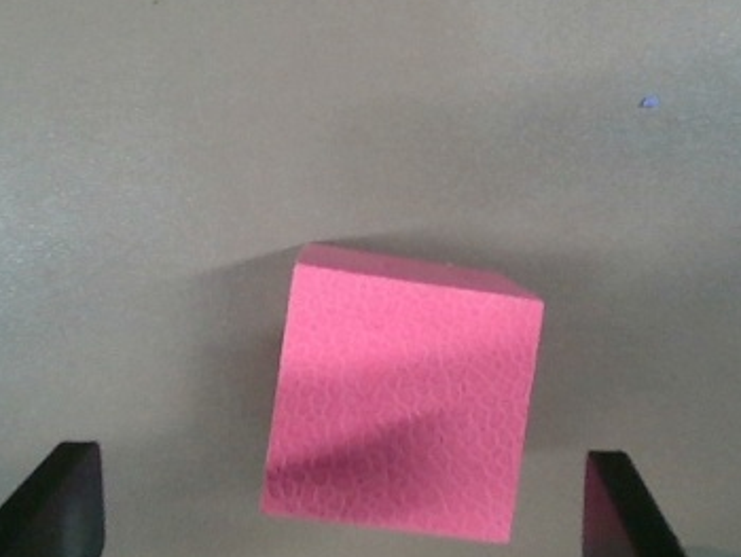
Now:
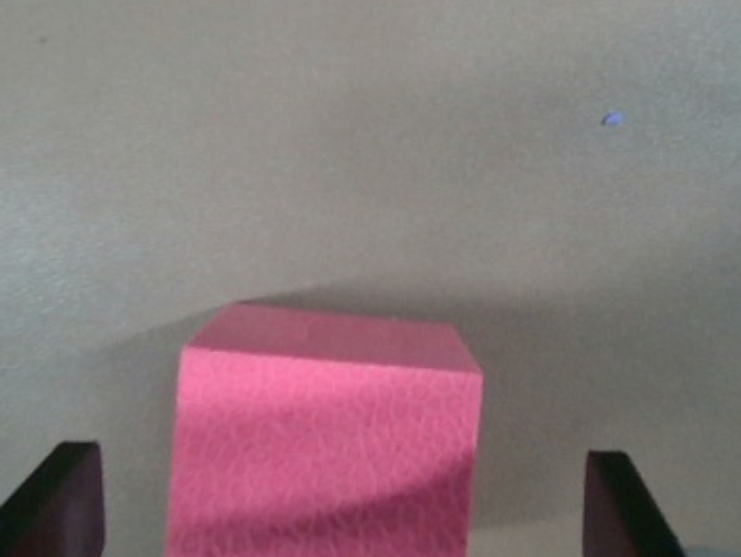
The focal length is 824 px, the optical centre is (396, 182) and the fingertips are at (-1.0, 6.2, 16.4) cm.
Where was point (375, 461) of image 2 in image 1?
[450, 368]
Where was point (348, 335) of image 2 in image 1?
[419, 271]
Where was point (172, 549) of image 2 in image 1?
[279, 432]
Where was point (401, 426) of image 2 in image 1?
[473, 341]
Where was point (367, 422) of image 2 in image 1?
[445, 336]
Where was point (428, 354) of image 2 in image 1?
[494, 287]
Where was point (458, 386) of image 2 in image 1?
[522, 310]
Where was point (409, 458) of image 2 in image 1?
[479, 367]
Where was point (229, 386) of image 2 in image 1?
[333, 298]
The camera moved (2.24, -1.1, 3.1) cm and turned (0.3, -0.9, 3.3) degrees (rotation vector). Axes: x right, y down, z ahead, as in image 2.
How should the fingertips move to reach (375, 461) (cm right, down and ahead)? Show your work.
In image 1: (450, 368)
Lens distortion: small
With the camera's turn undone = (450, 368) rotated by (-0.3, 0.9, -3.3) degrees = (474, 369)
Shift in x = 474 - 375 = 99 px
Pixels from centre = 474 - 396 = 78 px
Depth = (focal length · move right - pixels from centre · move ahead) / shift = (824 · 2.24 - 78 · 3.1) / 99 = (1845.76 - 241.8) / 99 = 1603.96 / 99 = 16.2 cm
Right of the camera = (x - centre x) · depth / focal length = (375 - 396) · 16.2 / 824 = -0.4 cm
Down from the camera = (y - centre y) · depth / focal length = (461 - 182) · 16.2 / 824 = 5.5 cm
Offset = (right, down, depth) - fingertips = (-0.4, 5.5, 16.2) - (-1.0, 6.2, 16.4) = (0.6, -0.7, -0.2) cm
Is that point where the fingertips would close? yes
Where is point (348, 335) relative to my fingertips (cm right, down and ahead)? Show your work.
In image 1: (419, 271)
Lens distortion: small
With the camera's turn undone = (419, 271) rotated by (-0.3, 0.9, -3.3) degrees = (437, 274)
Shift in x = 437 - 348 = 89 px
Pixels from centre = 437 - 396 = 41 px
Depth = (focal length · move right - pixels from centre · move ahead) / shift = (824 · 2.24 - 41 · 3.1) / 89 = (1845.76 - 127.1) / 89 = 1718.66 / 89 = 19.3 cm
Right of the camera = (x - centre x) · depth / focal length = (348 - 396) · 19.3 / 824 = -1.1 cm
Down from the camera = (y - centre y) · depth / focal length = (335 - 182) · 19.3 / 824 = 3.6 cm
Offset = (right, down, depth) - fingertips = (-1.1, 3.6, 19.3) - (-1.0, 6.2, 16.4) = (-0.1, -2.6, 2.9) cm
Is that point where the fingertips would close? no
